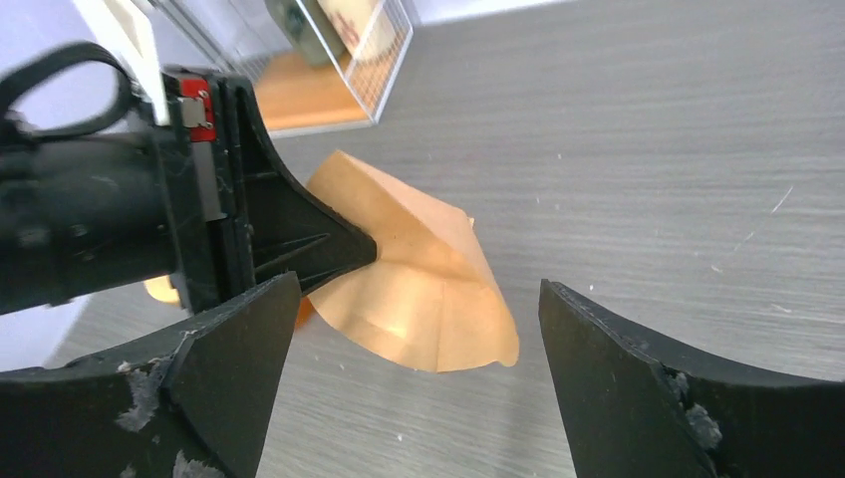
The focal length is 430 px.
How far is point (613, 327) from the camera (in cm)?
9.9
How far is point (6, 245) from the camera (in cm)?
12.5
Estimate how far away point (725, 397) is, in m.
0.06
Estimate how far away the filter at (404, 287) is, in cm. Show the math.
True span ≈ 8.6 cm
Edges: (373, 352), (446, 203)
Apparent span = √((446 − 373)² + (352 − 203)²) = 166 px
Distance = focal length × true span / apparent span = 430 × 8.6 / 166 = 22.3 cm
